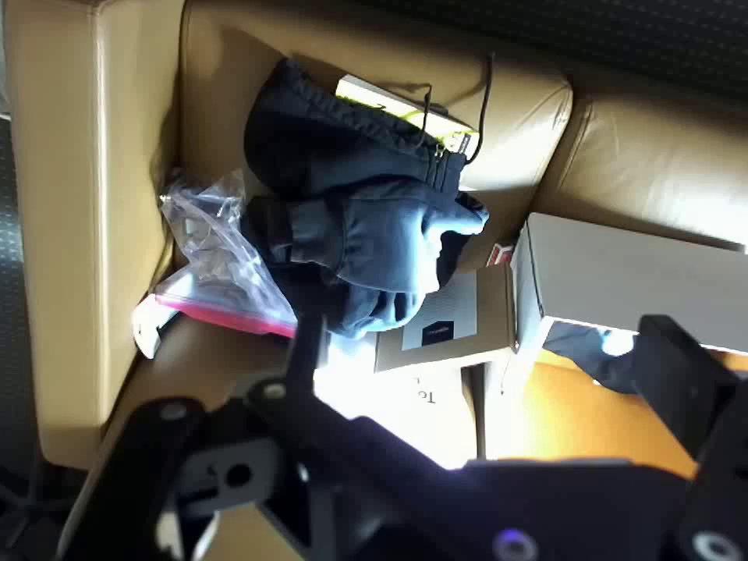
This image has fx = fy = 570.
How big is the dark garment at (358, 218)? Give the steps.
True span ≈ 36.5 cm
Endpoints: (247, 156), (453, 272)
Span in pixels = √((453 - 247)² + (272 - 156)²) = 236 px
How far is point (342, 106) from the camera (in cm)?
76.5
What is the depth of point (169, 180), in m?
0.87
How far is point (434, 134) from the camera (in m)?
0.79
